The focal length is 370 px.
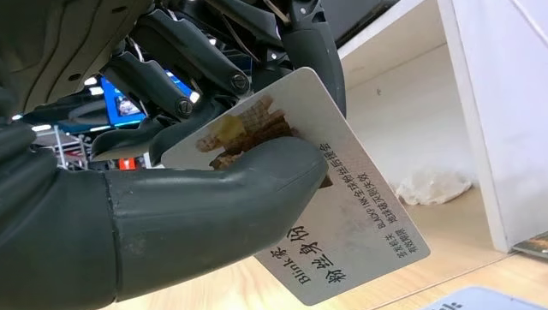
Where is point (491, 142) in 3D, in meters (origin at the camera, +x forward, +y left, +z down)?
(0.293, -0.179, -0.010)

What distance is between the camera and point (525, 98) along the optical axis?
301 mm

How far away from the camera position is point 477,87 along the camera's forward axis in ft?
0.954

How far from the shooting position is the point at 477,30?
29.3 centimetres

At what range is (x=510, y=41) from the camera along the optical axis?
300 mm

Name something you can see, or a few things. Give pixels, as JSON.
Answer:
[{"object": "ID card", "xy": [330, 196]}]

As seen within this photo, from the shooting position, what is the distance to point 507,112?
29.7cm

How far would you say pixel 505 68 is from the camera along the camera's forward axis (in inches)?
11.71

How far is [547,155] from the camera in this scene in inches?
12.00

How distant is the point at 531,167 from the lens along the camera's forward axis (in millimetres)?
300
